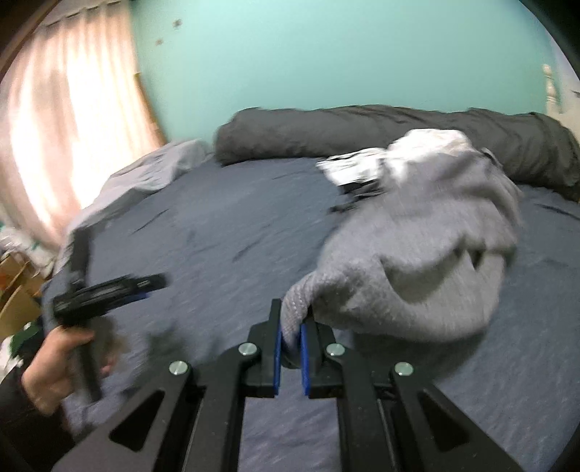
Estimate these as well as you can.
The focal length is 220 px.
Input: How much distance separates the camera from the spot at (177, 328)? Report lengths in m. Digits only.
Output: 0.346
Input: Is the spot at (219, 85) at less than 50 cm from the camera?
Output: No.
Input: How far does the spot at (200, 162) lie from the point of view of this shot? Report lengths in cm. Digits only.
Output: 127.8
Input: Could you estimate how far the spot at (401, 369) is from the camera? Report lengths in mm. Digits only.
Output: 60
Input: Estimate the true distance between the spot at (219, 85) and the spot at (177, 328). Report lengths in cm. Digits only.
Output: 144.7
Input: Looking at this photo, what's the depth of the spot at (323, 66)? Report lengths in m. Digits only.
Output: 0.808
